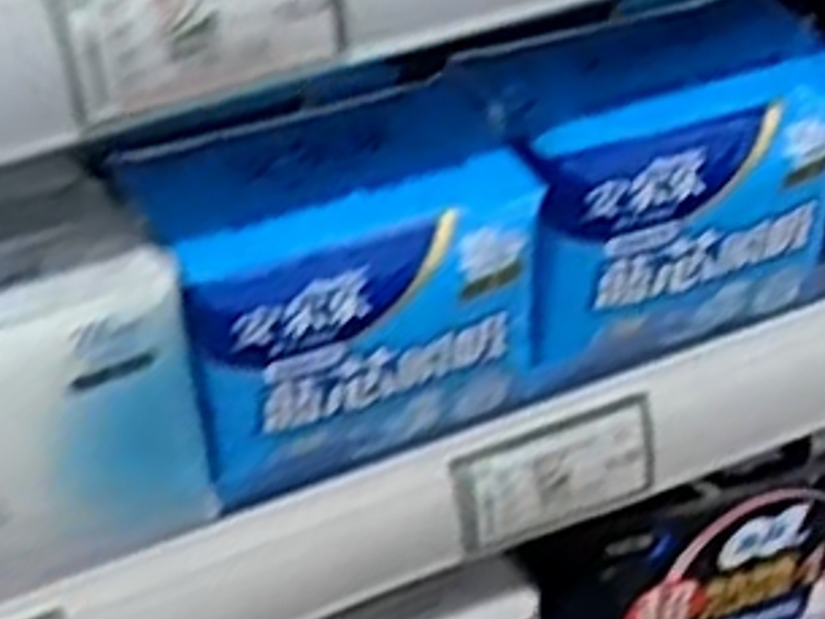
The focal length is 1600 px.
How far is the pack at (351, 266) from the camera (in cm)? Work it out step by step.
Edge pixels: (184, 317), (541, 199)
Actual span ≈ 10.7 cm
Span in the image = √((541 − 184)² + (317 − 199)²) = 376 px
Depth = focal length × actual span / span in the image = 1600 × 10.7 / 376 = 45.5 cm
